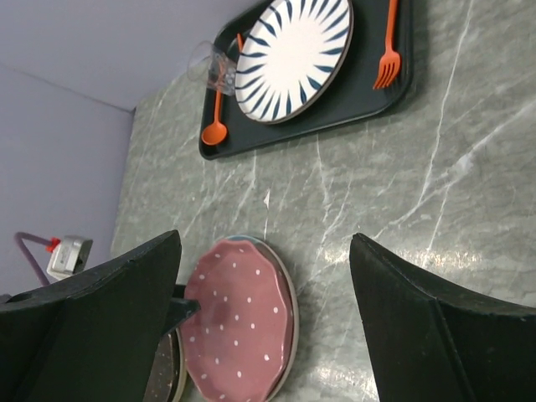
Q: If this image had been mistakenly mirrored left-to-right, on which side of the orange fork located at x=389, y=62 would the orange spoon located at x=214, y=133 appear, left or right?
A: right
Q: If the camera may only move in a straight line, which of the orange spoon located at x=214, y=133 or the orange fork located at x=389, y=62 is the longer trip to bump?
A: the orange spoon
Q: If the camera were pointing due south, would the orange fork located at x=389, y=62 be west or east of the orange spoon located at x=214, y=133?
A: west
